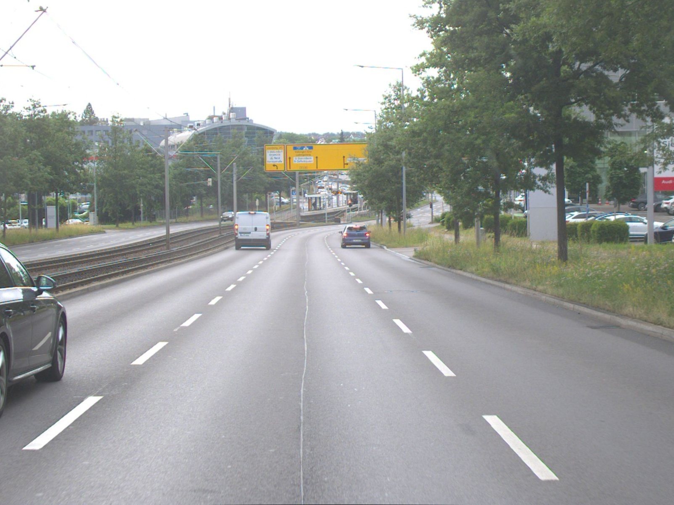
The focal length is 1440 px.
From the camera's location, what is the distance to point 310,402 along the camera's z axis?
12471 millimetres

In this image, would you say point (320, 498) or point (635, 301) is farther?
point (635, 301)

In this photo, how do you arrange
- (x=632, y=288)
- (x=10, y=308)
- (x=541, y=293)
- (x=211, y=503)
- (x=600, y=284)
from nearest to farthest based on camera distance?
(x=211, y=503) < (x=10, y=308) < (x=632, y=288) < (x=600, y=284) < (x=541, y=293)

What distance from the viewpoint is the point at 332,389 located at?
13435 millimetres

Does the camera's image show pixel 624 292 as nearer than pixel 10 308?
No

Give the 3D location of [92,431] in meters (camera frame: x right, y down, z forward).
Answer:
(-1.82, 1.32, 10.72)

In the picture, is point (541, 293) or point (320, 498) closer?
point (320, 498)

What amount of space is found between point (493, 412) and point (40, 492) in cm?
472

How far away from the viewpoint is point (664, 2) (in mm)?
24491

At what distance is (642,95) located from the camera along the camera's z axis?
37075 millimetres

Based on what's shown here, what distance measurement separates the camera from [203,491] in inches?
326

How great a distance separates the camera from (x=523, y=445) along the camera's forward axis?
1012cm

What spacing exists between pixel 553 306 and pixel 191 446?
17728mm

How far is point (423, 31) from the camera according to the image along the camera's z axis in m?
36.5

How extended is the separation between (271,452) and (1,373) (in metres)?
2.45

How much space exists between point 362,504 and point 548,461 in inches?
78.6

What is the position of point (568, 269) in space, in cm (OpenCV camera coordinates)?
(523, 40, 3269)

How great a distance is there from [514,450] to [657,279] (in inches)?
659

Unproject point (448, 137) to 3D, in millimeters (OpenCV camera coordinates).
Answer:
(3802, -3886, 49033)

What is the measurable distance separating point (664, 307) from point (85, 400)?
39.8ft

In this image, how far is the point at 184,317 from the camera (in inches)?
933

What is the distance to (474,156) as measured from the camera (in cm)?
5501

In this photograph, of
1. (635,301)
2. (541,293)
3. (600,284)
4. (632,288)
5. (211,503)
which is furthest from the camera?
(541,293)
